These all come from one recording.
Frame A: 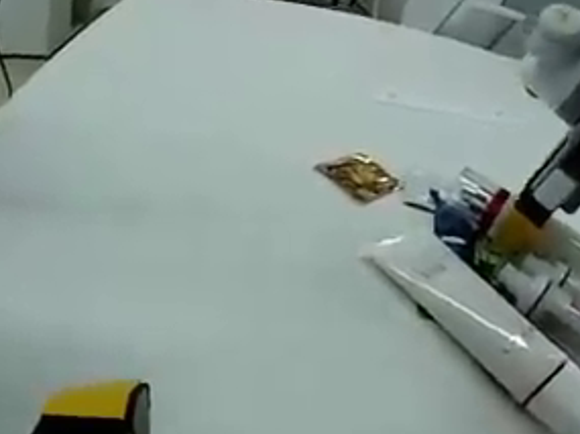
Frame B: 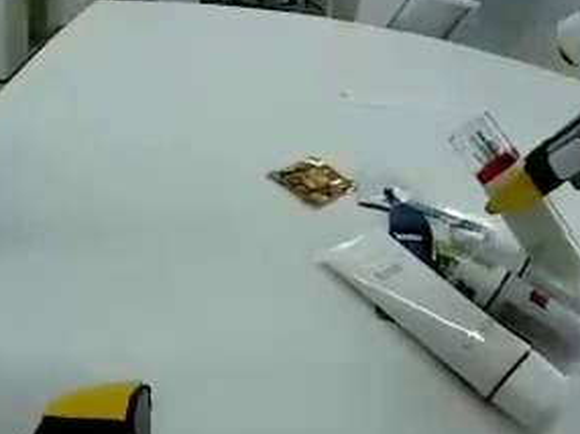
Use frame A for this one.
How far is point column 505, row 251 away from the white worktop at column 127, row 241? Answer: I'd say 0.287 meters.
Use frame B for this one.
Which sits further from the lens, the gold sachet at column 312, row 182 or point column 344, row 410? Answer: The gold sachet at column 312, row 182, it's more distant.
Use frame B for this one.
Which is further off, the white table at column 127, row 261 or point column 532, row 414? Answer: It would be the white table at column 127, row 261.
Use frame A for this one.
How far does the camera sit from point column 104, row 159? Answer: Somewhere near 0.351 meters.
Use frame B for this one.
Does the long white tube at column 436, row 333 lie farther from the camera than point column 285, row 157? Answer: No
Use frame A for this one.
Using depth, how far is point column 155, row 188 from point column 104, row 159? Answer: roughly 0.063 meters
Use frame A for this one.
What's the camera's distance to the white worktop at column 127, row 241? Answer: It's 0.285 meters away.
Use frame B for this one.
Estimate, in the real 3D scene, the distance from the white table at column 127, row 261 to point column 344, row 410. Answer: roughly 0.176 meters
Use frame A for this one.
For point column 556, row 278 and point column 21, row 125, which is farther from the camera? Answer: The farther one is point column 21, row 125.
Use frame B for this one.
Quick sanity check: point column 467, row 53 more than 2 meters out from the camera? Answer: No
